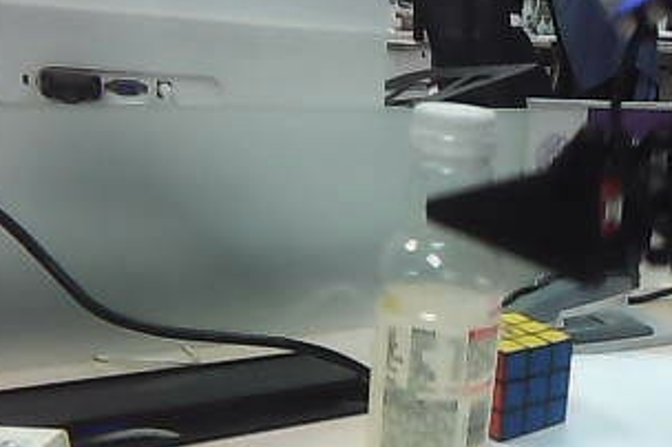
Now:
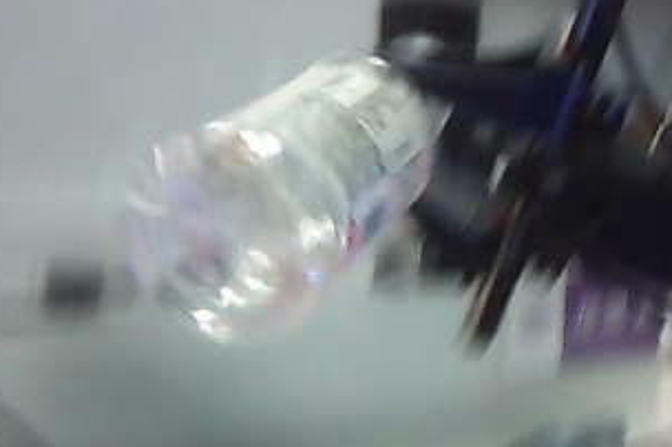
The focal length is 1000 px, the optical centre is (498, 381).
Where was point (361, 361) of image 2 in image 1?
[373, 182]
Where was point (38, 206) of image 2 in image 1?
out of view
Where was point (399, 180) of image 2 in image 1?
moved
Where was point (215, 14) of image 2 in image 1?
out of view
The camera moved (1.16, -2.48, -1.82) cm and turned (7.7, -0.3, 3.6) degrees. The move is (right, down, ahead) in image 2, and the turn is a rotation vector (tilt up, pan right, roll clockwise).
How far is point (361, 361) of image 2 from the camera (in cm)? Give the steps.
Same point in image 1: (373, 182)
Lens distortion: small
With the camera's turn undone = (373, 182) rotated by (-7.7, 0.3, -3.6) degrees = (373, 327)
Shift in y = 327 - 361 = -34 px
Pixels from centre = 327 - 381 = -54 px
Depth = (focal length * move down - pixels from centre * move ahead) / shift = (1000 * (-2.48) - (-54) * (-1.82)) / (-34) = (-2480 - 98.28) / (-34) = -2578.28 / (-34) = 75.8 cm
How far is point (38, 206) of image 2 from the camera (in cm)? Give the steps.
Same point in image 1: out of view, so can't triangulate
Estimated depth ≈ 77.2 cm
